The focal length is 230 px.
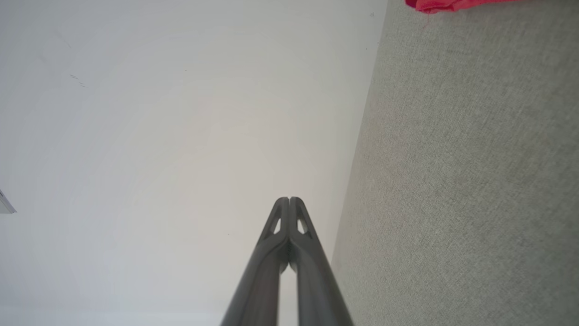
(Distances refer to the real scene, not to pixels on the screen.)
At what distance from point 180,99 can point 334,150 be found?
421mm

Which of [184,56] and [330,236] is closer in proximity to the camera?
[184,56]

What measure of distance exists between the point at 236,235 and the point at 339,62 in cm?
56.8

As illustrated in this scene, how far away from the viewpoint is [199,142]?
611 mm

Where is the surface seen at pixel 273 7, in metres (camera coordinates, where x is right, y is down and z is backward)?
(-0.036, -0.345, -0.538)

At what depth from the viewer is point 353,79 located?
0.601m

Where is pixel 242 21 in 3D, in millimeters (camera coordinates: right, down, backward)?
(-106, -318, -542)

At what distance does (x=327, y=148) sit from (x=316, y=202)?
177 millimetres

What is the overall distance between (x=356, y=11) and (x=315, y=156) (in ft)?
1.158

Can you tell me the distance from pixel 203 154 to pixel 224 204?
159 millimetres

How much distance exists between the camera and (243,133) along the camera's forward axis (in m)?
0.625

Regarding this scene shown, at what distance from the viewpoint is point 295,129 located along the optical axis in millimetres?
637

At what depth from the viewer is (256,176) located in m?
0.665

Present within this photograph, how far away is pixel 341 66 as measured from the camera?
0.590 meters

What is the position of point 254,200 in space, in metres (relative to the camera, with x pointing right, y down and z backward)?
(-0.105, 0.114, -0.685)

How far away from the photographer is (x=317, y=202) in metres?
0.720

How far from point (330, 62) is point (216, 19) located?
0.278m

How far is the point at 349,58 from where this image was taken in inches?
22.99

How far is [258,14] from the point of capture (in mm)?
540
